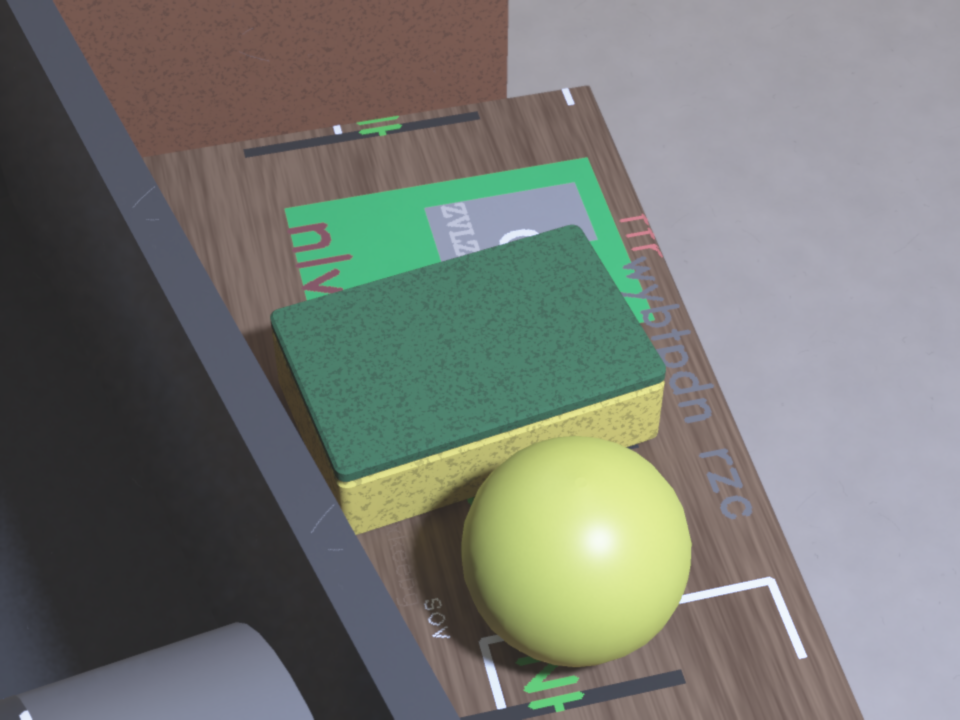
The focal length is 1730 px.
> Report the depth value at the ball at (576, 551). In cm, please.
47.1
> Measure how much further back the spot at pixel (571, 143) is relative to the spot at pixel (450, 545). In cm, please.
12.0
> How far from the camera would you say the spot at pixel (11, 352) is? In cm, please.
59.2
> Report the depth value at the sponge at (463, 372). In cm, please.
54.5
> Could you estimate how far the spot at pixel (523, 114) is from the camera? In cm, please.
67.6
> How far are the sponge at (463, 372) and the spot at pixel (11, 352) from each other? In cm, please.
16.3
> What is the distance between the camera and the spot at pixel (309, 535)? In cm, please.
34.2
